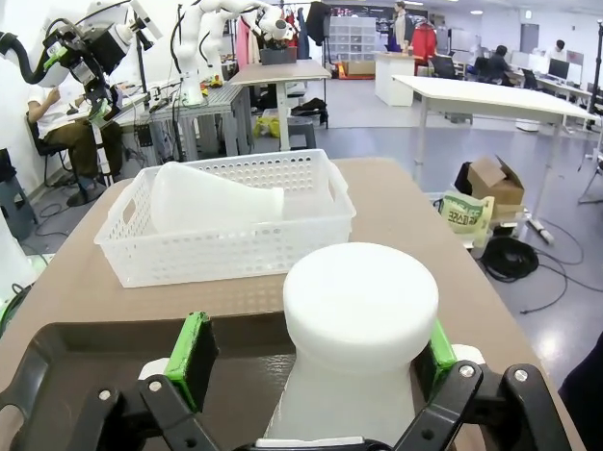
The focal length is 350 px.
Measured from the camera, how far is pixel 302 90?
14.145 ft

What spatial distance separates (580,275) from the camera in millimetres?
1480

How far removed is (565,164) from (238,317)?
3.821 meters

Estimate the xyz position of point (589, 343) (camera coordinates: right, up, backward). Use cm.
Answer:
(127.8, -51.7, -110.8)

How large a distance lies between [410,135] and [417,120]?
0.610 meters

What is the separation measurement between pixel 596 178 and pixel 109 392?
391.3 centimetres

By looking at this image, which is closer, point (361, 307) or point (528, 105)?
point (361, 307)

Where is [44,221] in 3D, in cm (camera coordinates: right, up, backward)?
(-213.3, 4.7, -235.8)

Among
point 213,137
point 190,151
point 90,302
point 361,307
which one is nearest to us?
point 361,307

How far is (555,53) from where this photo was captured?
430.7cm

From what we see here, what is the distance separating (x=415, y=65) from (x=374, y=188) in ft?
16.052

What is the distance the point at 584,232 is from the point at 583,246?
21.7 cm

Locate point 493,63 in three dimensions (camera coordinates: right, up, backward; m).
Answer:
(3.195, 2.730, -4.799)

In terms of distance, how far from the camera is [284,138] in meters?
2.024

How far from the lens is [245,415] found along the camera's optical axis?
239mm

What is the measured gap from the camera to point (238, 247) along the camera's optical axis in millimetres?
357

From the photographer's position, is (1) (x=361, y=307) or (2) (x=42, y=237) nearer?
(1) (x=361, y=307)

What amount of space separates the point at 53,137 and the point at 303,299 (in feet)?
9.478

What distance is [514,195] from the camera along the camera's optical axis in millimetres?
1644

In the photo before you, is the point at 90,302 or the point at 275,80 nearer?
the point at 90,302

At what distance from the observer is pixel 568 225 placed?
189.5 cm

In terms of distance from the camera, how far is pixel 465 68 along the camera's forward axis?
514.0 centimetres

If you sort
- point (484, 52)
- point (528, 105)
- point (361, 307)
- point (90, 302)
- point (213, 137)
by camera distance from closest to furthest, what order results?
1. point (361, 307)
2. point (90, 302)
3. point (528, 105)
4. point (213, 137)
5. point (484, 52)
